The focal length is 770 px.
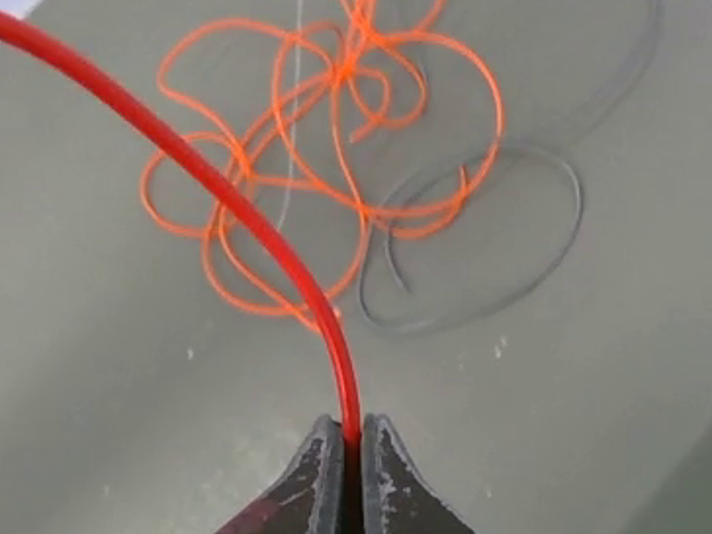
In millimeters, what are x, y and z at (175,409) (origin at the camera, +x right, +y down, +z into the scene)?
(-77, 61, 327)

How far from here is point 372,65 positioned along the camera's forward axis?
367 millimetres

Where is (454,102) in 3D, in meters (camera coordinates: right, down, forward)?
(0.044, -0.072, 0.346)

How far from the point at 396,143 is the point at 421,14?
7.0cm

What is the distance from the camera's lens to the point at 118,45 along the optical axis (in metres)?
0.423

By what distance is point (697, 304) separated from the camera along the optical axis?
0.918 feet

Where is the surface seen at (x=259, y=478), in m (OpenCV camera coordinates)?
(-0.039, 0.085, 0.303)

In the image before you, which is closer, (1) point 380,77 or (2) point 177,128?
(1) point 380,77

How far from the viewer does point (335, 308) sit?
323mm

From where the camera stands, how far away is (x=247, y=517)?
0.304 ft

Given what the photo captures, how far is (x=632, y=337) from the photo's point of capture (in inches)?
11.09

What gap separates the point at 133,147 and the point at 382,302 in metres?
0.160

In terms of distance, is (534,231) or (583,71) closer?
(534,231)

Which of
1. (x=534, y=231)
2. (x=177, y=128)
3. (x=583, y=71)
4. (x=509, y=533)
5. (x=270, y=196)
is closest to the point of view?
(x=509, y=533)

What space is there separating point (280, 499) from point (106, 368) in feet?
0.877

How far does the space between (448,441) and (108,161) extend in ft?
0.739

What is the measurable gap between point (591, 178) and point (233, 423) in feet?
0.583

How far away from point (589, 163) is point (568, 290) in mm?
56

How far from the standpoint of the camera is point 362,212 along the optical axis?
0.337 metres

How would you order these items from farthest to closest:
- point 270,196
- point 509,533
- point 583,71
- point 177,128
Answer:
point 177,128
point 270,196
point 583,71
point 509,533

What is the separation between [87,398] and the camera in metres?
0.342

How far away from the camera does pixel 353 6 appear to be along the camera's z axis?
1.262ft

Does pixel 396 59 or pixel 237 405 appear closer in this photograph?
pixel 237 405
